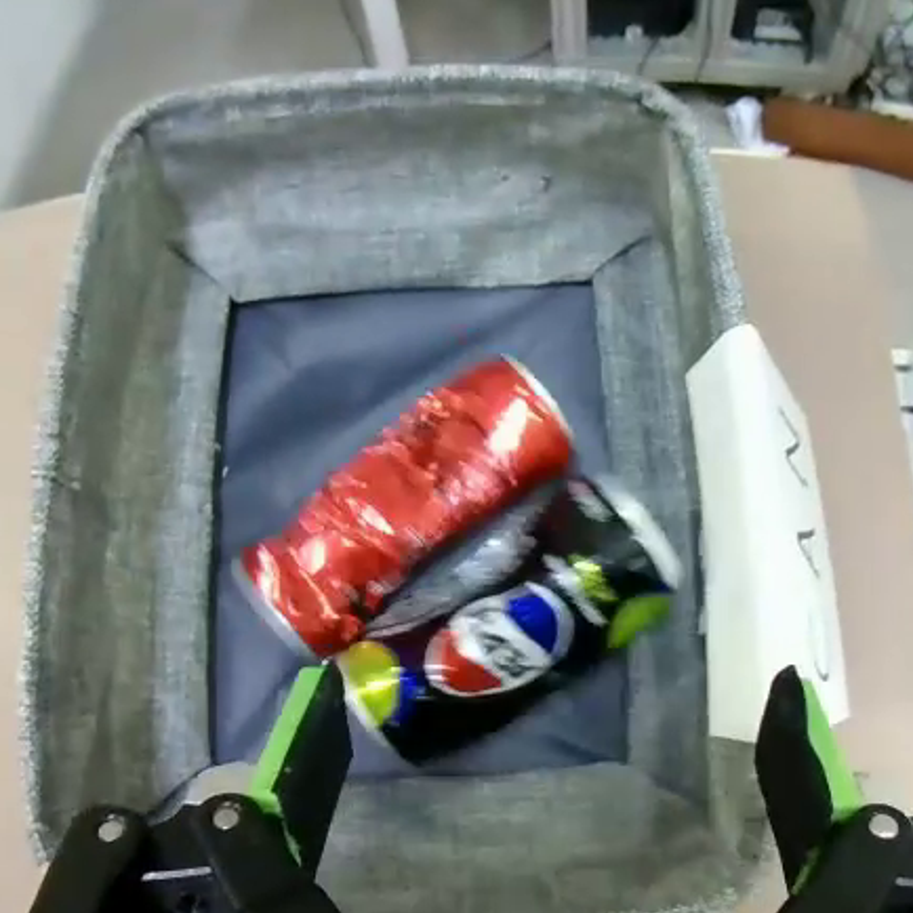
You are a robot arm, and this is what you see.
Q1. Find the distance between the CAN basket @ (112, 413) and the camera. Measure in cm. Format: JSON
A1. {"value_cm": 26.7}

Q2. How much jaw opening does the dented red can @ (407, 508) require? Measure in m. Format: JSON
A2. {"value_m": 0.045}

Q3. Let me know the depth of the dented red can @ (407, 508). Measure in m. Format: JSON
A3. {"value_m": 0.255}

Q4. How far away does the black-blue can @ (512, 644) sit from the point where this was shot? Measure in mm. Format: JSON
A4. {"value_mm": 251}

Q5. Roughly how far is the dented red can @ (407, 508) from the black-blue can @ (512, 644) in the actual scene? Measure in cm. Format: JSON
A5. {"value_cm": 5.8}

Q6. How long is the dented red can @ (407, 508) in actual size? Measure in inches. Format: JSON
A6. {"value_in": 4.8}

